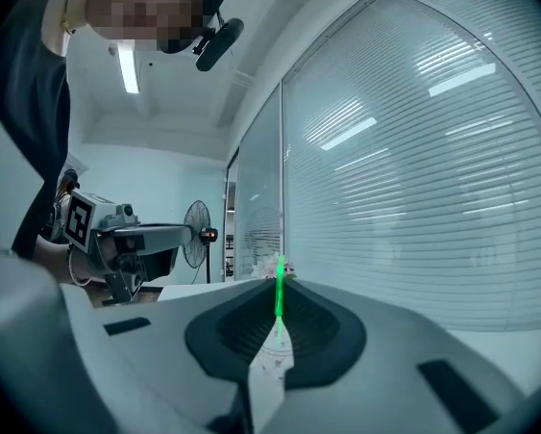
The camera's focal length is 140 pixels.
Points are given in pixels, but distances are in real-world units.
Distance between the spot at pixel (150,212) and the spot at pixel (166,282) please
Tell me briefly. I'd say 1.20m.
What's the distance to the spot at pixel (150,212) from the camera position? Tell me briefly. Roughly 2.06m from the viewpoint.
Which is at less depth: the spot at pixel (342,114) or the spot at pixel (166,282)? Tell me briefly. The spot at pixel (342,114) is closest.
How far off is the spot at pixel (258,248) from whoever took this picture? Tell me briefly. Approximately 1.19m.
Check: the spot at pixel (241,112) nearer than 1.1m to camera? No.
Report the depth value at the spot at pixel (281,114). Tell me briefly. Estimated at 0.97m.
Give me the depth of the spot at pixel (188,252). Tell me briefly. It's about 1.47m away.
